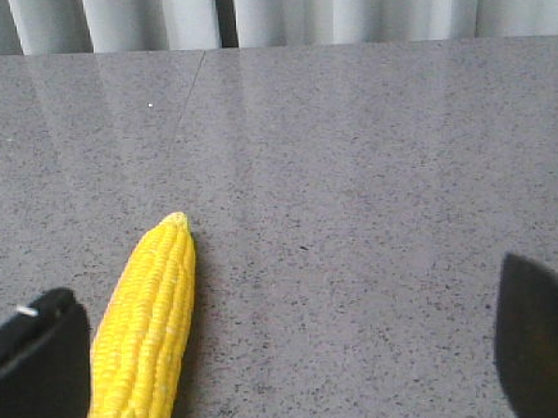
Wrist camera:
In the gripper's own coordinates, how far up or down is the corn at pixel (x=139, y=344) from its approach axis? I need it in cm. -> 12.7 cm down
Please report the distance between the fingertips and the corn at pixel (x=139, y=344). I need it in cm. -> roughly 22.1 cm
